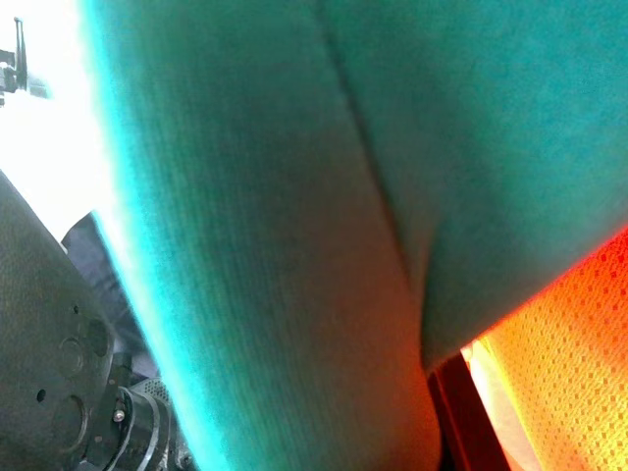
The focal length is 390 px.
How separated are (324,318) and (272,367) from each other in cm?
1.0

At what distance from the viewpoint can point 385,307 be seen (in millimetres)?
63

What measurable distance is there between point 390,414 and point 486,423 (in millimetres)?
23

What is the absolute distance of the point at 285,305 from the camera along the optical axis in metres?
0.057

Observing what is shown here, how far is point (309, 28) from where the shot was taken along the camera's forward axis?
0.055 metres

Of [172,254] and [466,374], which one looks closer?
[172,254]

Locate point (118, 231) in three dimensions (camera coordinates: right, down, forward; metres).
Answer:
(-0.026, -0.001, 0.053)

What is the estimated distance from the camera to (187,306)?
0.055m

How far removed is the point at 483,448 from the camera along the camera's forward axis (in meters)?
0.070

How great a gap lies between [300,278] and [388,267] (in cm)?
1.6

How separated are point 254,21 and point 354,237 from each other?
34mm

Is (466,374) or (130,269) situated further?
(466,374)

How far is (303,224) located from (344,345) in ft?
0.065

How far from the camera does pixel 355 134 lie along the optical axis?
0.198 ft

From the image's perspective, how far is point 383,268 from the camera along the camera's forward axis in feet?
0.206

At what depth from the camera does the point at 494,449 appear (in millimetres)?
70

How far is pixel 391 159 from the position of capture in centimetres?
6.3

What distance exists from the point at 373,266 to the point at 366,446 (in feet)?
0.095

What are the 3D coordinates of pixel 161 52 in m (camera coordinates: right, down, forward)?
(-0.019, -0.023, 0.049)

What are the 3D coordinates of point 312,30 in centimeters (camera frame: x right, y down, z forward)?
(0.1, -2.9, 5.5)
